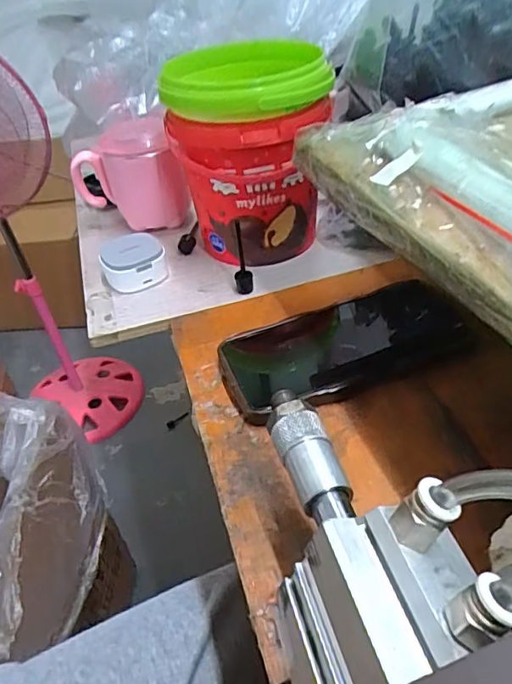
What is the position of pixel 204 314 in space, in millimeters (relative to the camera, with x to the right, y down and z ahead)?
(-41, -22, 425)

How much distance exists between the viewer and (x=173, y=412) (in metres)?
1.329

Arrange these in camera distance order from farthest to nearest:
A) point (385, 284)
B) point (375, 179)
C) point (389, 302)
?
1. point (389, 302)
2. point (385, 284)
3. point (375, 179)

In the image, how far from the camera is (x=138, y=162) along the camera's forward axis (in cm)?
49.2

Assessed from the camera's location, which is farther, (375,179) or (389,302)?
(389,302)

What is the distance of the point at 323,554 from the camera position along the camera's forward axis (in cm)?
17.2

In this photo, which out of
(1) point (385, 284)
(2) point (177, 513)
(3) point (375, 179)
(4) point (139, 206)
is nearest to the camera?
(3) point (375, 179)

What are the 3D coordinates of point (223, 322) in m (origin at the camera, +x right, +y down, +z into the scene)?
(-0.025, -0.015, 0.412)

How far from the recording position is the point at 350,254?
0.479 meters

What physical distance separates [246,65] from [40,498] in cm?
52.3

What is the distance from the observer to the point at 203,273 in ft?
1.559

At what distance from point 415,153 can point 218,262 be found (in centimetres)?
24.3

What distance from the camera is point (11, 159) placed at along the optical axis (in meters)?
0.964

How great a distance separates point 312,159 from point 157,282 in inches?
7.75

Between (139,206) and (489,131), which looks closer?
(489,131)

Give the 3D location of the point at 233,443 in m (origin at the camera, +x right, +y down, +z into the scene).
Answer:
(-0.014, 0.061, 0.324)

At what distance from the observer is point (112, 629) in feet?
1.339

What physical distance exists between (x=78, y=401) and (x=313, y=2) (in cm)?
107.4

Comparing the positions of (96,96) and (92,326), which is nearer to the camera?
(92,326)

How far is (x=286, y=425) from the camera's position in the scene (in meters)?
0.235

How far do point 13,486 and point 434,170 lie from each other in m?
0.582

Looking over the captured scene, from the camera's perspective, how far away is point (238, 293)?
0.441m

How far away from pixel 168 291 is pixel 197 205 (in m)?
0.079
